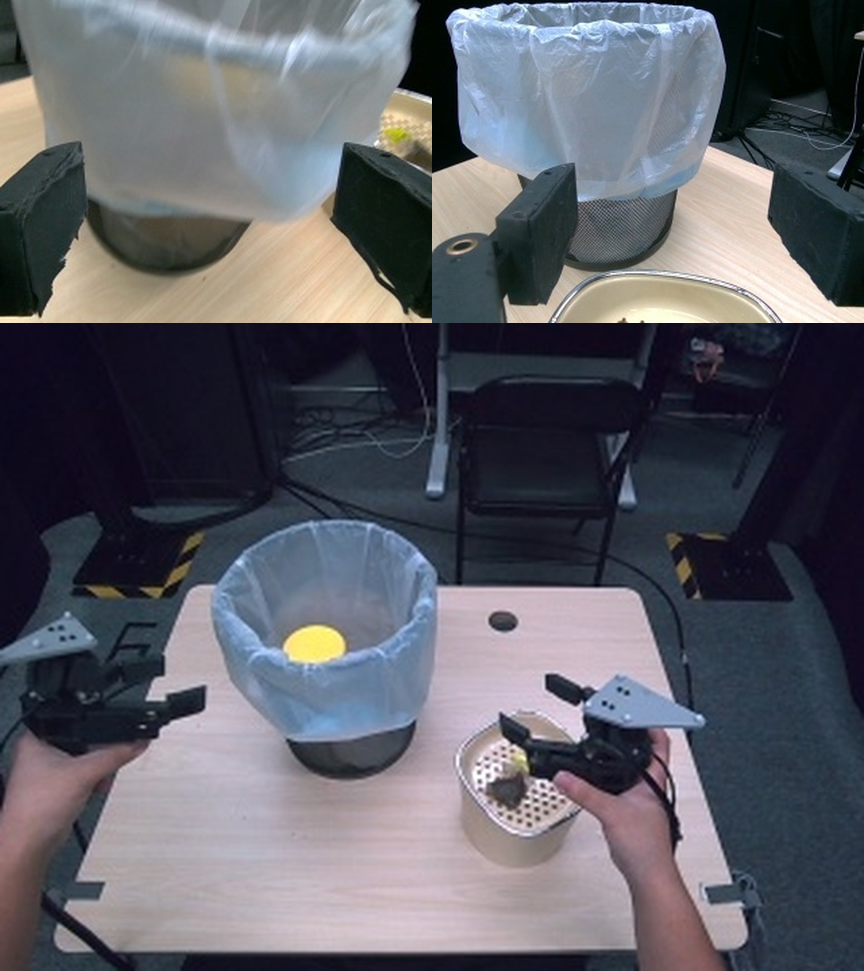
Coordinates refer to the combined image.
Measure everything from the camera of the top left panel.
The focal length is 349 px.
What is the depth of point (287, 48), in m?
0.141
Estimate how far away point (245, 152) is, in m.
0.169
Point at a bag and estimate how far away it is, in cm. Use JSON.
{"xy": [210, 75], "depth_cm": 14.2}
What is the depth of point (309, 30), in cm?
29.5
